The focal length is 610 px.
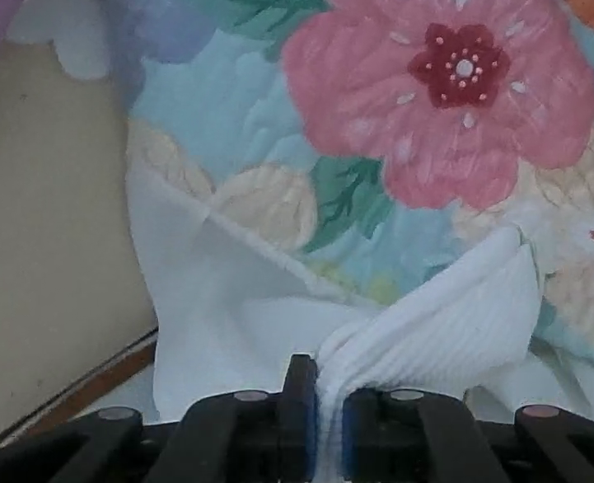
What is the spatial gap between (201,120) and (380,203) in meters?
0.086

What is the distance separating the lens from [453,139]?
0.259 meters

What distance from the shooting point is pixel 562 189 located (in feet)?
0.853

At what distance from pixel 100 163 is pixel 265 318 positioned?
10.8cm

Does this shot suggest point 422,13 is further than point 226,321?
No

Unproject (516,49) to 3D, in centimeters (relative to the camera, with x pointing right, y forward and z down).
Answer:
(9.4, 24.3, -8.2)

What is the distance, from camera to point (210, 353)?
291mm

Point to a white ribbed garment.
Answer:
(456,311)

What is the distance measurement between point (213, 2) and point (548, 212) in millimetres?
173

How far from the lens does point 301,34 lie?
247 mm

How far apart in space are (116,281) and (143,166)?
7.0 centimetres

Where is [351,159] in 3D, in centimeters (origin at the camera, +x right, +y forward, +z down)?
(2.3, 26.4, -3.5)

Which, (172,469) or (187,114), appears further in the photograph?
(187,114)

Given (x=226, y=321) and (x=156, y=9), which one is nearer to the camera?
(x=156, y=9)

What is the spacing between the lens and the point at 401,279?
274mm

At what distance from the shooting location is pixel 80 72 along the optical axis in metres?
0.261

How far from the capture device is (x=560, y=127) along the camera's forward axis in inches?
9.94

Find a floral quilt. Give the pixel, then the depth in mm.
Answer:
(456,55), 246 mm

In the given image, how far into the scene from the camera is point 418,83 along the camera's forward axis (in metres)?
0.250
